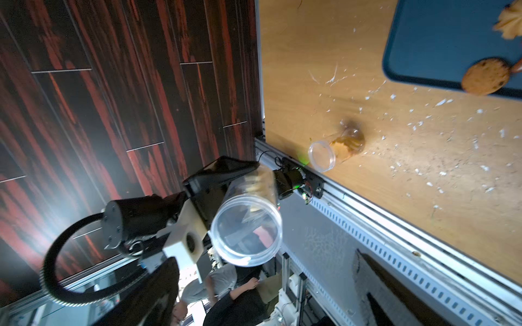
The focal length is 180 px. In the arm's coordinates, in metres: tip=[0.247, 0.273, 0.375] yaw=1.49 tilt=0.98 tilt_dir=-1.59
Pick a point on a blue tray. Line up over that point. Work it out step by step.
Blue tray: at (443, 36)
Where the gripper would land: (471, 126)
Gap right in the image ~ -0.073 m
Gap up in the image ~ 0.109 m
Image right, in the arm's axes = (cos(yaw), sin(yaw)) = (cos(1.49), sin(1.49)) = (0.081, 0.997)
Image up, in the arm's axes = (-sin(yaw), cos(yaw)) = (-0.997, 0.081)
Move = gap right * image right + gap up * image up = -0.073 * (0.081, 0.997) + 0.109 * (-0.997, 0.081) = (-0.115, -0.064) m
New position = tip + move = (0.247, 0.273) + (-0.115, -0.064) = (0.132, 0.209) m
Length of the move = sqrt((-0.115)**2 + (-0.064)**2) = 0.132 m
Lined up before the move (within 0.02 m)? 0.132 >= 0.02, so no
